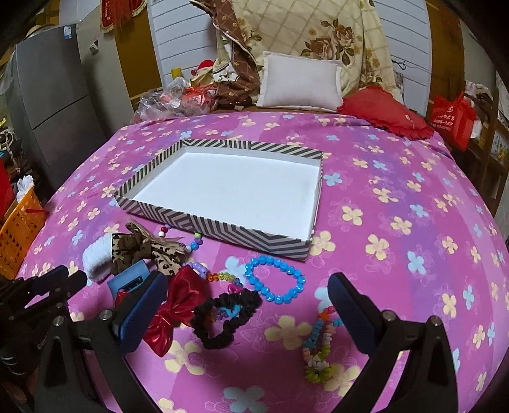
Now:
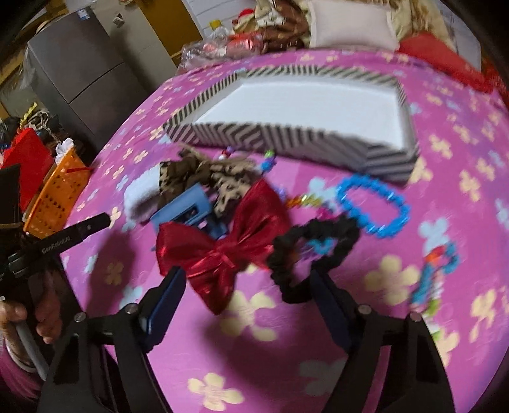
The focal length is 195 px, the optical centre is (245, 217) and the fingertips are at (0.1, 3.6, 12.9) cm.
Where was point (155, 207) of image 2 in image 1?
[108, 271]
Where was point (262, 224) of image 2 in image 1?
[187, 296]
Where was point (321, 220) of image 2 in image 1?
[229, 293]
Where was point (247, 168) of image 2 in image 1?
[179, 250]
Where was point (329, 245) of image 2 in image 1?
[237, 309]
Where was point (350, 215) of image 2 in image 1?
[255, 287]
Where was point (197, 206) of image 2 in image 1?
[142, 278]
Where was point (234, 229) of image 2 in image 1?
[168, 298]
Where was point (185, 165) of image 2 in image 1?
[133, 241]
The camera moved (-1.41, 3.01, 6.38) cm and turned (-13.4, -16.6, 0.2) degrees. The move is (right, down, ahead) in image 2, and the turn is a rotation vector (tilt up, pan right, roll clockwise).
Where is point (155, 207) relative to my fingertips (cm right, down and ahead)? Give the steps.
In image 1: (108, 271)
Lens distortion: too large to triangulate
Depth by eye ≈ 22.3 cm
Right of the camera ≈ -11.2 cm
Down from the camera ≈ -1.2 cm
Offset = (right, down, depth) - fingertips = (-11.2, -1.2, 22.3) - (0.1, 3.6, 12.9) = (-11.3, -4.8, 9.4) cm
Is that point where the fingertips would close? no
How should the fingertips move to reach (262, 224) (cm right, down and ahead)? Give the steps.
In image 1: (187, 296)
Lens distortion: too large to triangulate
Depth by eye ≈ 13.9 cm
Right of the camera = (x - centre x) × depth / focal length = (262 - 245) × 13.9 / 195 = 1.2 cm
Down from the camera = (y - centre y) × depth / focal length = (224 - 217) × 13.9 / 195 = 0.5 cm
Offset = (right, down, depth) - fingertips = (1.2, 0.5, 13.9) - (0.1, 3.6, 12.9) = (1.1, -3.1, 1.0) cm
Is that point where the fingertips would close? no
